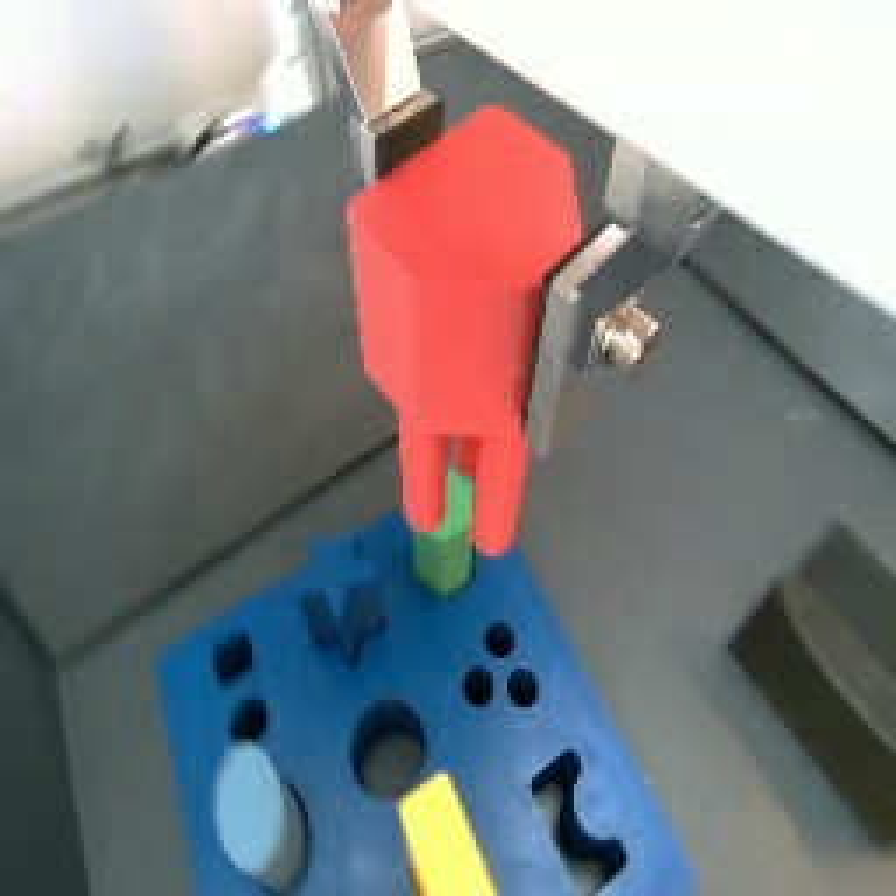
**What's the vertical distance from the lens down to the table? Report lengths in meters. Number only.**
0.368

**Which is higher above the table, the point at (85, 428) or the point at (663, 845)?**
point at (85, 428)

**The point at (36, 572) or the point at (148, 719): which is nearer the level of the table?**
point at (148, 719)

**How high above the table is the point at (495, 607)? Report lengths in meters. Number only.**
0.049

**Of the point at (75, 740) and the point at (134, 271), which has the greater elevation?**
point at (134, 271)

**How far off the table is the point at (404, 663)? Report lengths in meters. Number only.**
0.049

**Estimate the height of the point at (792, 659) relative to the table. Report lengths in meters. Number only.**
0.042

